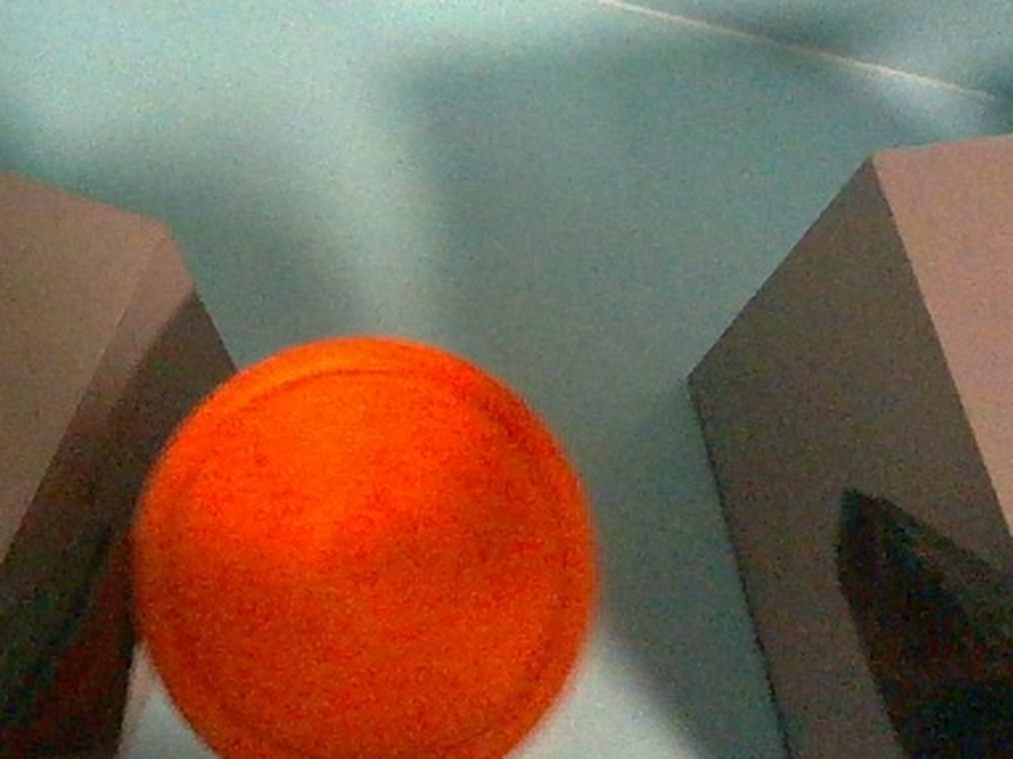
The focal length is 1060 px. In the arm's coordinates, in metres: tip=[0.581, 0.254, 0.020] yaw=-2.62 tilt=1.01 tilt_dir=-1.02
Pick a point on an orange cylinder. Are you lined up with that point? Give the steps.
Orange cylinder: pixel (363, 569)
Spot straight below the gripper: (437, 544)
Gap right in the picture ≈ -0.007 m
Gap up in the picture ≈ -0.002 m
Picture right, in the arm's axes = (cos(yaw), sin(yaw)) = (cos(-2.62), sin(-2.62)) = (-0.867, -0.498)
Picture up, in the arm's axes = (-sin(yaw), cos(yaw)) = (0.498, -0.867)
Move = gap right * picture right + gap up * picture up = -0.007 * (-0.867, -0.498) + (-0.002) * (0.498, -0.867) = (0.005, 0.005) m
Target = tip + move = (0.581, 0.254) + (0.005, 0.005) = (0.586, 0.259) m
Distance to move = sqrt(0.005^2 + 0.005^2) = 0.007 m
Lined up (within 0.02 m)? 0.007 < 0.02, so yes
